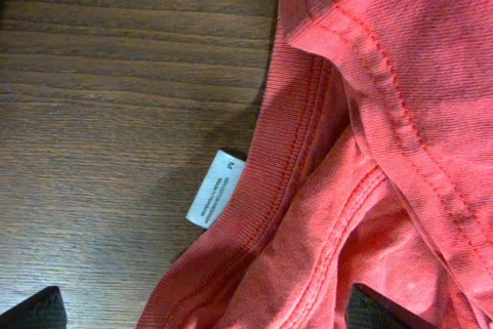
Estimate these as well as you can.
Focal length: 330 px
(1) How wide should I open the fingers to get around the small white tag? Measure in cm. Number only.
Solution: 1.3
(2) depth of the small white tag
Measure in cm. Number only.
Solution: 14.1
(3) How long is it, the small white tag? Measure in cm. Number only.
Solution: 3.3
